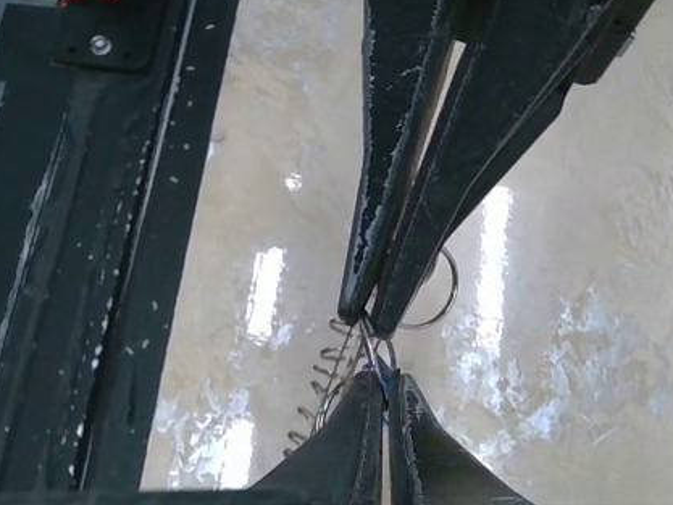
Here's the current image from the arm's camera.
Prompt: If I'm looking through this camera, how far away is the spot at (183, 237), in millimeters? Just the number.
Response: 437

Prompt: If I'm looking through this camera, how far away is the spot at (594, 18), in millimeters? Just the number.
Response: 103

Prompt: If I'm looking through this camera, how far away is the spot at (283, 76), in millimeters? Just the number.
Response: 477

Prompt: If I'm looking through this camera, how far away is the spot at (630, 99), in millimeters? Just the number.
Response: 450

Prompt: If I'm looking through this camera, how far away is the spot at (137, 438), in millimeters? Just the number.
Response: 391

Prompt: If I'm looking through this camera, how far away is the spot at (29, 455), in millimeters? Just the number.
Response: 388

